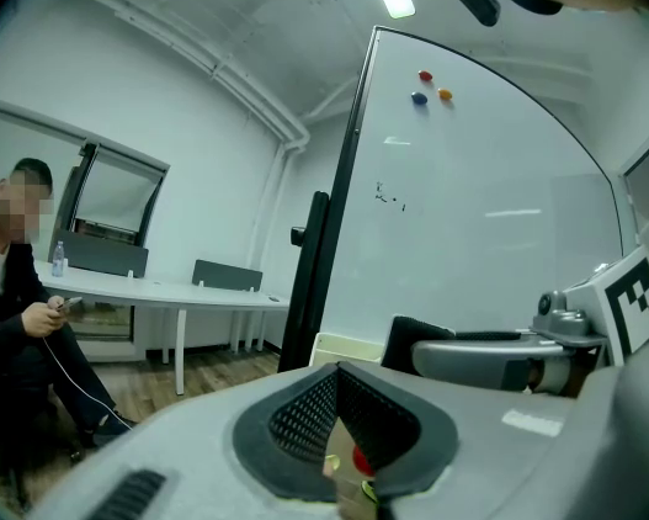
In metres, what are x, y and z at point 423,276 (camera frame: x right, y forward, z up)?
(0.123, 0.214, -0.020)

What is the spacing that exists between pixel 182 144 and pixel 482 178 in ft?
7.18

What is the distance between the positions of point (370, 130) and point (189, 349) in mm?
2273

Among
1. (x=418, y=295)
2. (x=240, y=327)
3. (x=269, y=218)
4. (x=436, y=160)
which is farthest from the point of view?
(x=269, y=218)

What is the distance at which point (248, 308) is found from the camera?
1485mm

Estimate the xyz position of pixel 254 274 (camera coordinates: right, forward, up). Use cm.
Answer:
(-83.9, 214.7, -16.2)

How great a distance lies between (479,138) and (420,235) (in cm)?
23.9

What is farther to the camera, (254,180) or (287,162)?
(287,162)

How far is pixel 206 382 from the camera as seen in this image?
1242 mm

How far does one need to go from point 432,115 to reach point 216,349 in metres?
2.50

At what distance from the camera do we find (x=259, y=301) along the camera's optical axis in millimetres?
1719

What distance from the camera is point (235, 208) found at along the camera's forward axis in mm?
1971

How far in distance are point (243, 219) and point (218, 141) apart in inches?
35.76

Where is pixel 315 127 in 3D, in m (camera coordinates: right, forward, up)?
(-0.136, 2.441, 1.942)

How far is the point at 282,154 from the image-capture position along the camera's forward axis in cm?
233.2

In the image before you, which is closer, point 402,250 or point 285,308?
point 402,250

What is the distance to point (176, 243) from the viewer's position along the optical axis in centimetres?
150.2

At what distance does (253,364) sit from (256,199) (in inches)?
75.77

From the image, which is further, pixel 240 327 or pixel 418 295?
pixel 240 327

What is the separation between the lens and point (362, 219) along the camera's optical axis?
8.98 inches

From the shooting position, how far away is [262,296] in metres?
1.98

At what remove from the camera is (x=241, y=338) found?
2.14 meters

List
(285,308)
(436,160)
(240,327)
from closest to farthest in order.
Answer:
(436,160), (285,308), (240,327)
